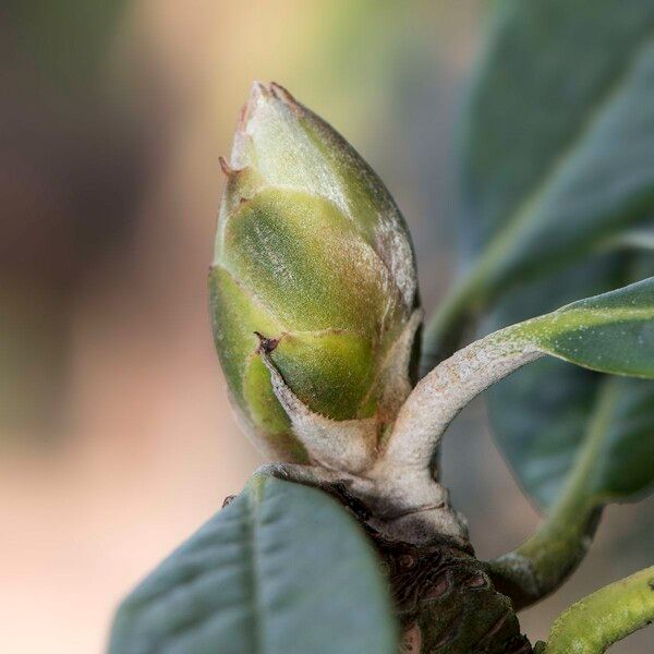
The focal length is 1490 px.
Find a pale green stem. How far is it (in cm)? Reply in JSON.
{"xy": [559, 523], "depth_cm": 12.9}
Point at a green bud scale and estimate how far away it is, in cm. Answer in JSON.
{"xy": [311, 276], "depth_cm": 10.7}
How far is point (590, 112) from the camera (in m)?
0.161
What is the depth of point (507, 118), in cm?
16.2
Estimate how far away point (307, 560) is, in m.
0.089
